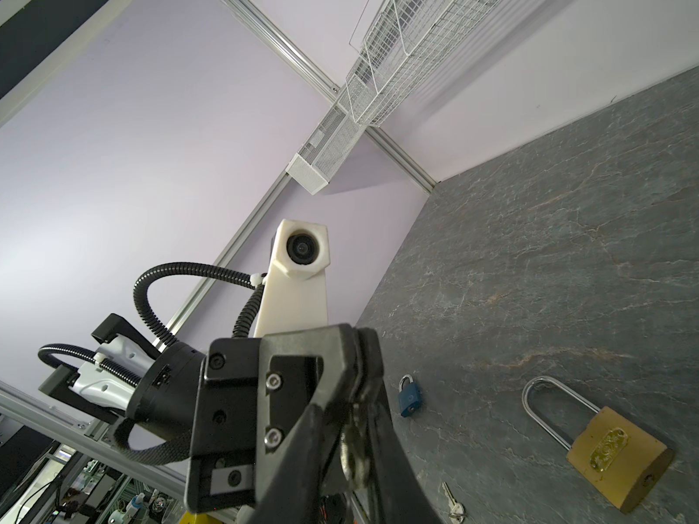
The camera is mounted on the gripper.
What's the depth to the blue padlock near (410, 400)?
I'd estimate 461 mm.
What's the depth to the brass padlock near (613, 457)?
I'd estimate 242 mm.
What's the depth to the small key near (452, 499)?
I'd estimate 338 mm.
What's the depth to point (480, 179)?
I'd estimate 709 mm.
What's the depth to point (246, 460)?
I'd estimate 140 mm.
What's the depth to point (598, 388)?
I'd estimate 288 mm.
